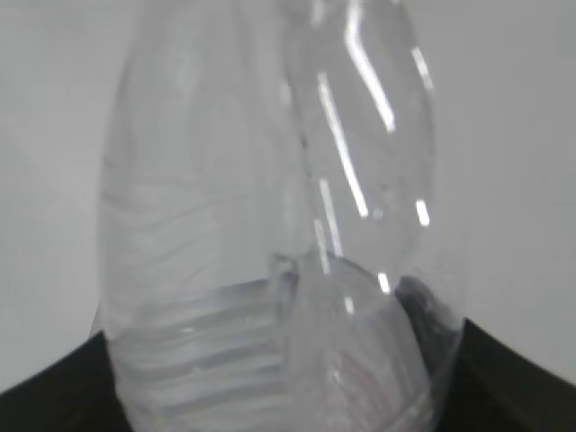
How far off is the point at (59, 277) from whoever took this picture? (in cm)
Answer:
About 45.7 cm
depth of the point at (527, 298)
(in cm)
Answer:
About 36.9 cm
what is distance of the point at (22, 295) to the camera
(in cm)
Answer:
About 42.2 cm
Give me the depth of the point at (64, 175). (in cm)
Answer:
About 45.7 cm
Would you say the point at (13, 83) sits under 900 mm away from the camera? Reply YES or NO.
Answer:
YES
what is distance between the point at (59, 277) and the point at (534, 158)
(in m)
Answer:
About 0.460 m
